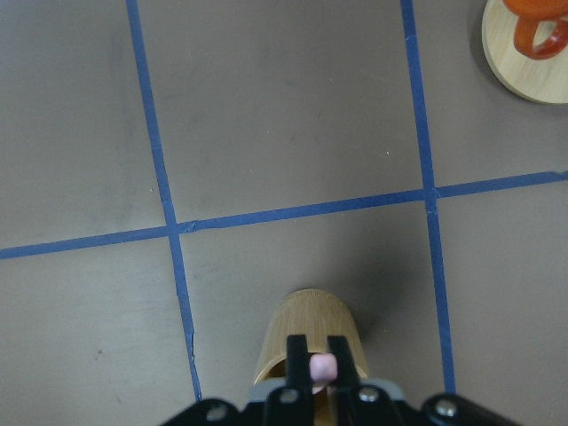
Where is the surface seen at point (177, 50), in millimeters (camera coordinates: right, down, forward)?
(-97, -146, 369)

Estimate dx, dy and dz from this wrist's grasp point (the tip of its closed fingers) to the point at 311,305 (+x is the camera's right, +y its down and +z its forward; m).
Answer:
(0.009, 0.018, 0.176)

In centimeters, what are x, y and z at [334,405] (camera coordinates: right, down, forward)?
(1.5, 6.1, 13.1)

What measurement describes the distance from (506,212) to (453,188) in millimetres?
51

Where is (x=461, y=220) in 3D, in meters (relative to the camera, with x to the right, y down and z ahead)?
(0.157, 0.007, 0.368)

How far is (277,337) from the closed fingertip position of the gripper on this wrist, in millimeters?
136

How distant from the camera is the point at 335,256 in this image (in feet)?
1.24

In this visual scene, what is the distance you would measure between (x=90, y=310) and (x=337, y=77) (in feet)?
1.05

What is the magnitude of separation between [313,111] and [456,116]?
12.4 centimetres

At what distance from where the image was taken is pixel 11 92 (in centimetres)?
38.4

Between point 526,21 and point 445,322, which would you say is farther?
point 445,322

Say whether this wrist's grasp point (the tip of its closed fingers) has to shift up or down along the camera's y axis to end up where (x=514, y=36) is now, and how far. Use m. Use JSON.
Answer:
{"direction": "up", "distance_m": 0.162}

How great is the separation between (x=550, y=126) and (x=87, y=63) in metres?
0.41

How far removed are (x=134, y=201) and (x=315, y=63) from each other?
0.683ft

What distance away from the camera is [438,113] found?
35.9 cm

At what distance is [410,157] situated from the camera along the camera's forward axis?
36.5cm

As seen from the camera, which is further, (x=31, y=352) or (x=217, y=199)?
(x=31, y=352)

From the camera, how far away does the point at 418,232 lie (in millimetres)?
372

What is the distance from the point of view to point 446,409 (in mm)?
103

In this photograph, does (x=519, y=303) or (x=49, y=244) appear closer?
(x=519, y=303)

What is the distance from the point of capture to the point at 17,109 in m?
0.39

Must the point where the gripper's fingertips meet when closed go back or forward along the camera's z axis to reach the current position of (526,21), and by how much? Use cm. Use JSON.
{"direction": "forward", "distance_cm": 6.8}

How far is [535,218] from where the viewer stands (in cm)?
36.3

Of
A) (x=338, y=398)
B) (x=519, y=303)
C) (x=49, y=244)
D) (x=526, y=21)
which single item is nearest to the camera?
(x=338, y=398)

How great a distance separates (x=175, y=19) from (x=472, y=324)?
1.259 feet

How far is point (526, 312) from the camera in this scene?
1.223 feet

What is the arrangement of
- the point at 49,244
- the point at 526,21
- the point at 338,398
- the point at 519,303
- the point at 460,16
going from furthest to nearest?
the point at 49,244 → the point at 519,303 → the point at 460,16 → the point at 526,21 → the point at 338,398
